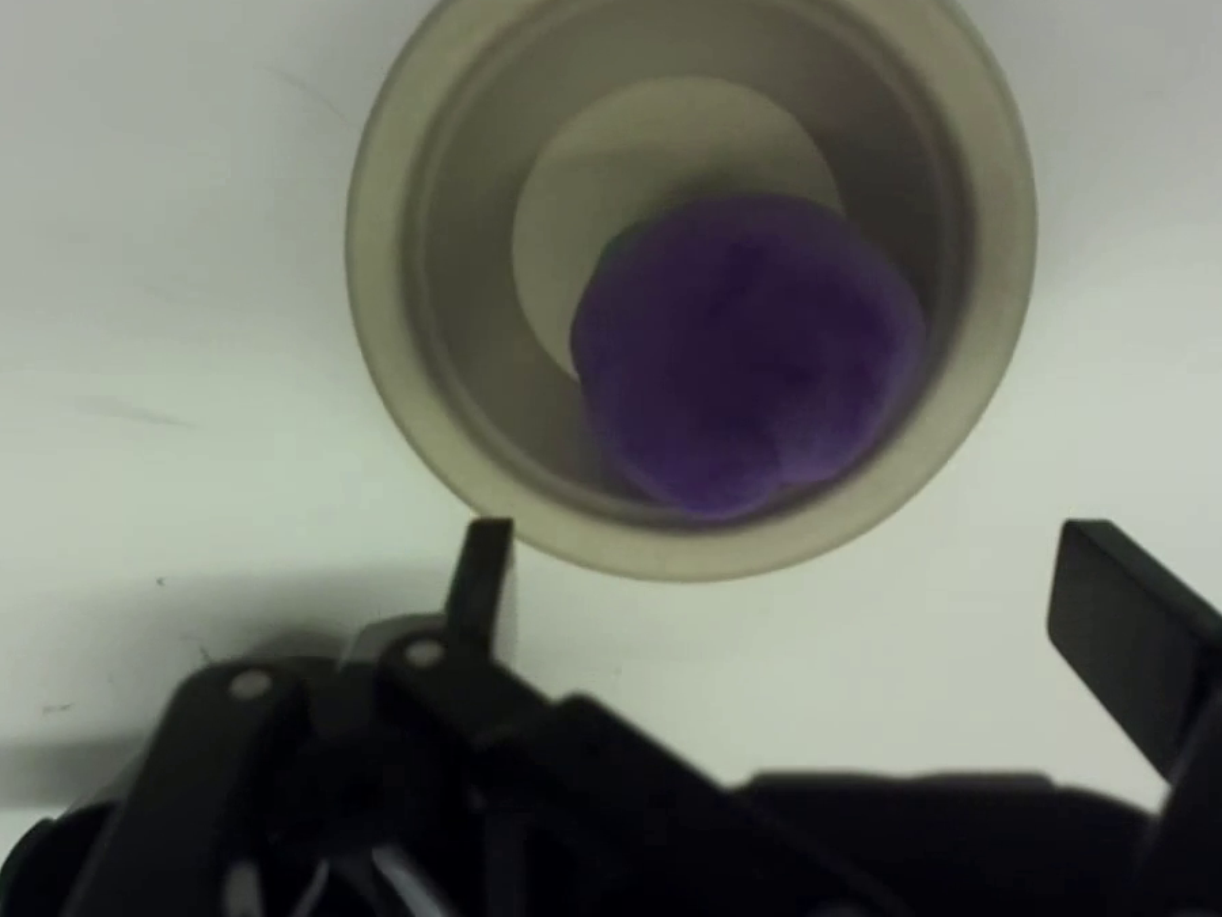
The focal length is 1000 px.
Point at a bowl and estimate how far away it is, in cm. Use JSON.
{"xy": [646, 144], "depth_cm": 25.6}
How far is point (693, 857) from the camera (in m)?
0.08
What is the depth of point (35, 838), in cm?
23.9
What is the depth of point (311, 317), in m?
0.28
